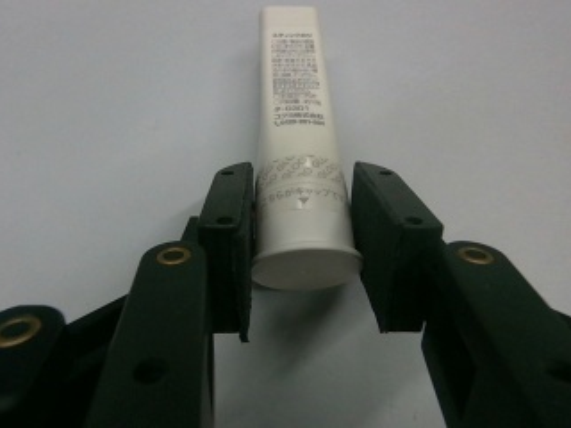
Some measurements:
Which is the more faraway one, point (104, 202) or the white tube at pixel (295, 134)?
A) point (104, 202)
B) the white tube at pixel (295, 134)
A
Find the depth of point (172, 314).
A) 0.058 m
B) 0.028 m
A
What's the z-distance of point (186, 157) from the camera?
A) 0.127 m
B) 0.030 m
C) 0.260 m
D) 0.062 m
A
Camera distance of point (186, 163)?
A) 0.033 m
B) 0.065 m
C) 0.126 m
C
